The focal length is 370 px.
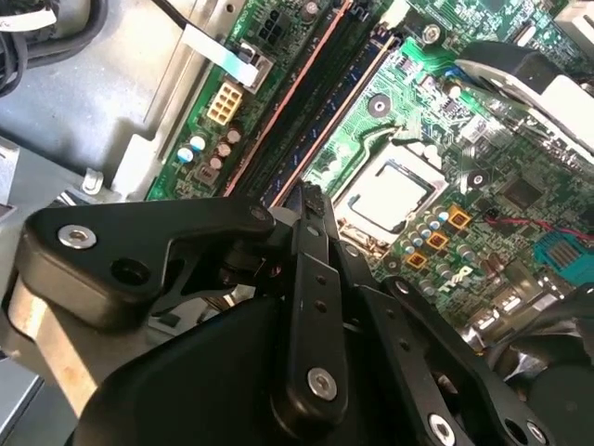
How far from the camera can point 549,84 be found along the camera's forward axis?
0.389 ft

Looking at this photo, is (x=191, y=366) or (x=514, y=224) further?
(x=514, y=224)

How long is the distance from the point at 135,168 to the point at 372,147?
0.136 metres

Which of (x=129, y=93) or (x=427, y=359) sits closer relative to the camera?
(x=427, y=359)

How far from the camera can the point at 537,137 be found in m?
0.156

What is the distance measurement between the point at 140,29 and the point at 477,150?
0.190m

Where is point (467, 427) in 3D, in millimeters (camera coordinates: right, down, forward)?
(39, 47, 83)

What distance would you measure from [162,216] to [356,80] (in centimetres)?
10.6

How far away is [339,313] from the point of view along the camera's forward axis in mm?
83

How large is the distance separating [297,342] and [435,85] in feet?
0.532

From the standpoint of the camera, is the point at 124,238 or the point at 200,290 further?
the point at 200,290

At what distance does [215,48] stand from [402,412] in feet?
0.505

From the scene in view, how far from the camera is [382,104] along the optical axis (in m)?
0.188

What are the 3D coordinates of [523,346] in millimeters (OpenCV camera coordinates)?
(127, 69, 203)

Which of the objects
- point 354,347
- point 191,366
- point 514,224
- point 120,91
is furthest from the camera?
point 514,224

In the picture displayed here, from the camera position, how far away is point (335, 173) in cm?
20.8

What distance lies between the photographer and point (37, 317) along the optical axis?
67mm

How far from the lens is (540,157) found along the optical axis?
20.6cm

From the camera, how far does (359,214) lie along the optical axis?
0.720 feet

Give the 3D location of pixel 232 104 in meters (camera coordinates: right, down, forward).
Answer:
(-0.031, -0.058, 0.179)

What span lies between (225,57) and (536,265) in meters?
0.227

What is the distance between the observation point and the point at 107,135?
0.698 ft

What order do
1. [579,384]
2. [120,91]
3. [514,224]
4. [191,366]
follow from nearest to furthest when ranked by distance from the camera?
1. [191,366]
2. [579,384]
3. [120,91]
4. [514,224]
